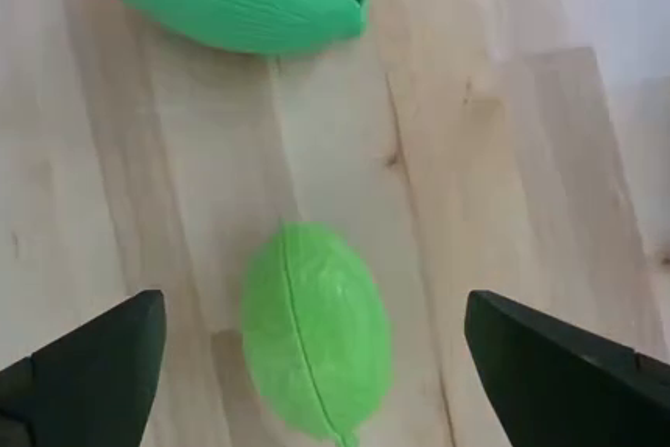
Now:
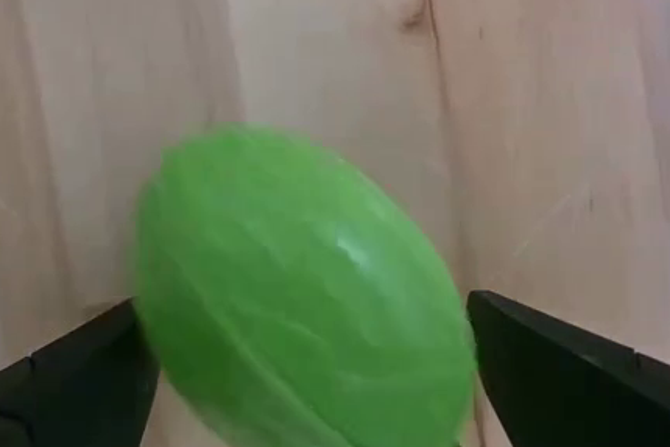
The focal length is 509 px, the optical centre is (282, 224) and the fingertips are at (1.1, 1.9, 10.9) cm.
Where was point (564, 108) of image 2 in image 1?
[479, 206]
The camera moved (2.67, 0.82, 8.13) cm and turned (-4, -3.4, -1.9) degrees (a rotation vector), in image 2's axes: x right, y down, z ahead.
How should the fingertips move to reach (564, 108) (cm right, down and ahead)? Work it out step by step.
In image 1: (479, 206)
Lens distortion: small
Without the rotation = (479, 206) rotated by (4, 3.4, 1.9) degrees = (517, 177)
Shift in y = 177 - 108 = 69 px
Pixels from centre = 177 - 224 = -47 px
Depth = (focal length * move down - pixels from centre * move ahead) / shift = (509 * 0.82 - (-47) * 8.13) / 69 = (417.38 - (-382.11)) / 69 = 799.49 / 69 = 11.6 cm
Right of the camera = (x - centre x) * depth / focal length = (564 - 282) * 11.6 / 509 = 6.4 cm
Down from the camera = (y - centre y) * depth / focal length = (108 - 224) * 11.6 / 509 = -2.6 cm
Offset = (right, down, depth) - fingertips = (6.4, -2.6, 11.6) - (1.1, 1.9, 10.9) = (5.3, -4.5, 0.7) cm
Between the fingers? no
